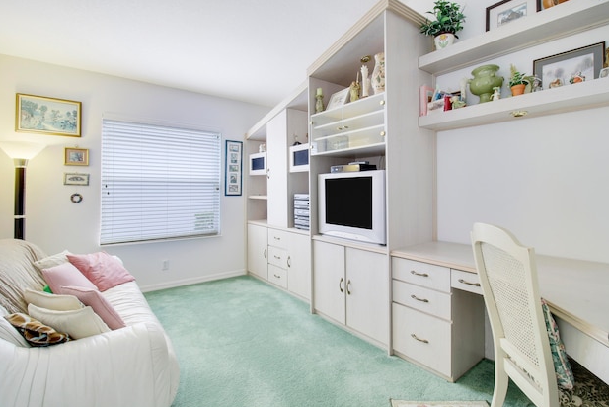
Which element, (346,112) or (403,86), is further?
(346,112)

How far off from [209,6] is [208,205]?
2.51 meters

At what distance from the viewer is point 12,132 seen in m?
2.89

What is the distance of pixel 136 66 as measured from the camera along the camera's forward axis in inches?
122

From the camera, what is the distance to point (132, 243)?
11.3ft

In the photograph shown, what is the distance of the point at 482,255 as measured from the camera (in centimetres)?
119

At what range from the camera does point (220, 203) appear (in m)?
4.08

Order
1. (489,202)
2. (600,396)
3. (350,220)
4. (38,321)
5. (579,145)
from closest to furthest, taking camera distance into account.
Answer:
(600,396), (38,321), (579,145), (489,202), (350,220)

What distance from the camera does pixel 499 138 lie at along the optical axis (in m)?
1.91

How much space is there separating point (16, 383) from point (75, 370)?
0.17 meters

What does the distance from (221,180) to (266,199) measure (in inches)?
27.8

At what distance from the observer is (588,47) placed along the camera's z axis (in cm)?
152

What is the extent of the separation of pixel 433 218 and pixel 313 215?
3.47ft

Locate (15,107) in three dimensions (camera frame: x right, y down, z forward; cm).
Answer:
(-296, -98, 287)

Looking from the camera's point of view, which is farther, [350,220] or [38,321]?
[350,220]

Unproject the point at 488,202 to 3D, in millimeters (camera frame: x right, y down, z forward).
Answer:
(1296, -10, 1969)

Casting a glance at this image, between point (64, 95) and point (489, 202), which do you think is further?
point (64, 95)

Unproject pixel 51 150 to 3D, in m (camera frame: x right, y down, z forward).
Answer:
(-2.74, -0.57, 3.05)

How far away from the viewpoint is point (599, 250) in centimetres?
154

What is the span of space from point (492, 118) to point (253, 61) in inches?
93.0

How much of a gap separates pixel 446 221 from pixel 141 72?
11.8 ft

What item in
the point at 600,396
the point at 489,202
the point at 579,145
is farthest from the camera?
the point at 489,202

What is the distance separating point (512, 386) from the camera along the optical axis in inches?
65.5
